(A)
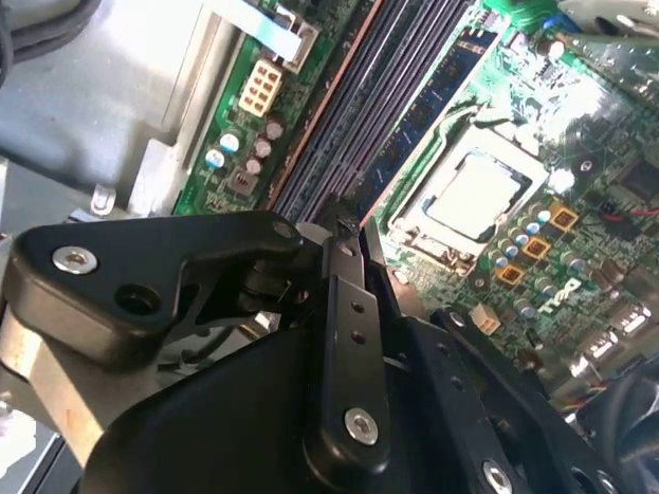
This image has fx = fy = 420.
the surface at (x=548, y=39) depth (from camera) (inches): 6
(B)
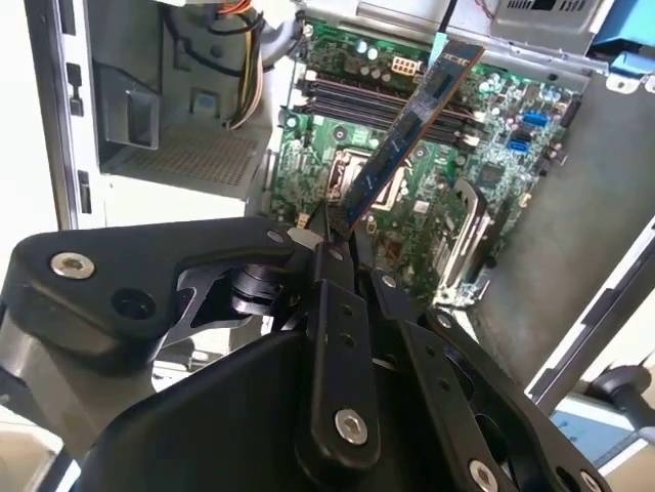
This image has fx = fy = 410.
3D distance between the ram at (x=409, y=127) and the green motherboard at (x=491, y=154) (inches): 10
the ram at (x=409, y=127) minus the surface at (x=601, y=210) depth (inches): -6
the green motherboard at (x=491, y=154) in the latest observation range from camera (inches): 15
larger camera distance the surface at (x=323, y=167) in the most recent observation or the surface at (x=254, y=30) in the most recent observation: surface at (x=323, y=167) in the most recent observation
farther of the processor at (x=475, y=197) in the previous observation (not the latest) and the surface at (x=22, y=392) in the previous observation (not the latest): processor at (x=475, y=197) in the previous observation (not the latest)
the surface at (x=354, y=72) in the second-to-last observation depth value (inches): 6
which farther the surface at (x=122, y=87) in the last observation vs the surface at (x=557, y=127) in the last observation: surface at (x=557, y=127) in the last observation
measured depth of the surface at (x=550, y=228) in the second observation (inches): 14
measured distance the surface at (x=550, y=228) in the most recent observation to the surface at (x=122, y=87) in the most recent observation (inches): 14
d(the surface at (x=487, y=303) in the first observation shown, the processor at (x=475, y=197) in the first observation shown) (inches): 3
